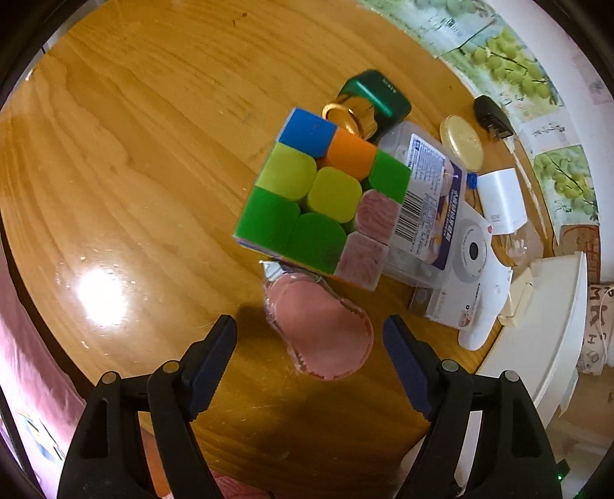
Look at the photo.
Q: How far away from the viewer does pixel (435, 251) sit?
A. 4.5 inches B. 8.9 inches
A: A
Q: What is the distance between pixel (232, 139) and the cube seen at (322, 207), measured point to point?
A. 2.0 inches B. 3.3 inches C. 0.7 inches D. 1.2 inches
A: B
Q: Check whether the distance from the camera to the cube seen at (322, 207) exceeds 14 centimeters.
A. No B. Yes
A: A
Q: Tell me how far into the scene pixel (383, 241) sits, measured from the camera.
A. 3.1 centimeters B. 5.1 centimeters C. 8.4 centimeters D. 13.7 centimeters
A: C
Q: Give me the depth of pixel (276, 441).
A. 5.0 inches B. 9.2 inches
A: A
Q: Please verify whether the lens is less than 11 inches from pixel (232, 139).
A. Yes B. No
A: A
